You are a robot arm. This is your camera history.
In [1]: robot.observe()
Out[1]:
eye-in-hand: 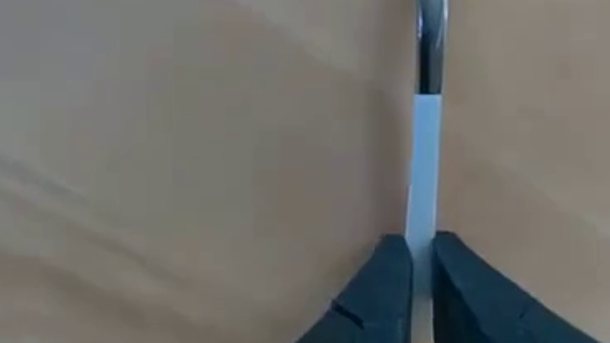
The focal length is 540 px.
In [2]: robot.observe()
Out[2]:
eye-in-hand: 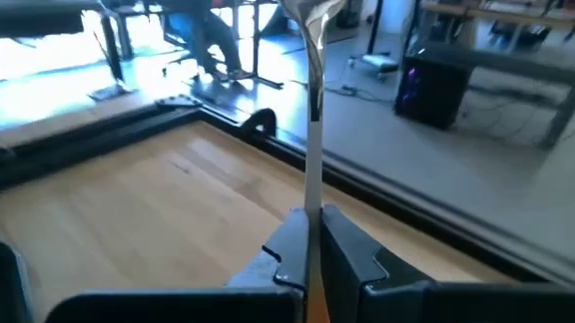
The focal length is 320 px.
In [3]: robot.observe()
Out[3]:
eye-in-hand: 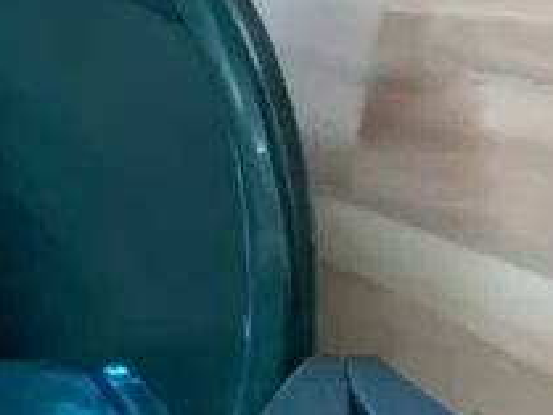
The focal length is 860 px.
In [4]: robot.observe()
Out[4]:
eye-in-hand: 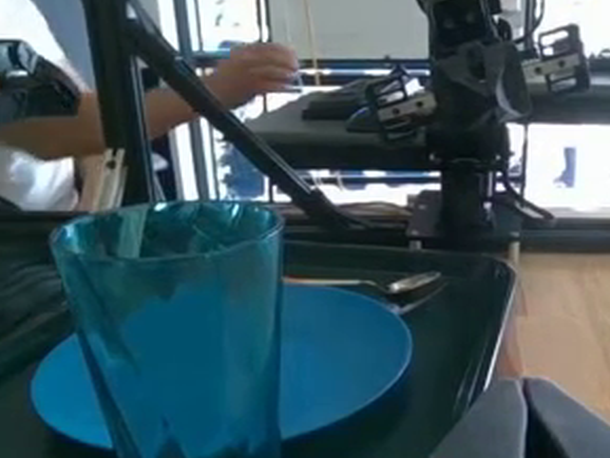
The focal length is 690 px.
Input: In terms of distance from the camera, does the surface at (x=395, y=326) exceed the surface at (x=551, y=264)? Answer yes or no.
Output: No.
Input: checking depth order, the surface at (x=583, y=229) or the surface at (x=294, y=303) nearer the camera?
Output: the surface at (x=294, y=303)
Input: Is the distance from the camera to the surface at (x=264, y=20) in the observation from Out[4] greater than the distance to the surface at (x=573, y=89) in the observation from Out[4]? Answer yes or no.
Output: Yes.
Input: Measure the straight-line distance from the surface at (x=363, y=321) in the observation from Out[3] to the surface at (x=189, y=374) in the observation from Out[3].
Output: Straight line: 37 mm.
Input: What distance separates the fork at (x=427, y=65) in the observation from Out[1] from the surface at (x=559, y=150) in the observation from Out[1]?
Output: ~31 mm
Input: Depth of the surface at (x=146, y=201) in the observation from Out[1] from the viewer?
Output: Around 99 mm.
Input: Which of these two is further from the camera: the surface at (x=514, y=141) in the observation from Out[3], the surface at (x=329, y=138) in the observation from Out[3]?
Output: The surface at (x=329, y=138) in the observation from Out[3] is deeper.
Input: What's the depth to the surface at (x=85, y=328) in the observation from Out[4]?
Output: About 281 mm.
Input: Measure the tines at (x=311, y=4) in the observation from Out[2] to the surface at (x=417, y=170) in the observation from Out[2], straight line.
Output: Best guess: 2223 mm.
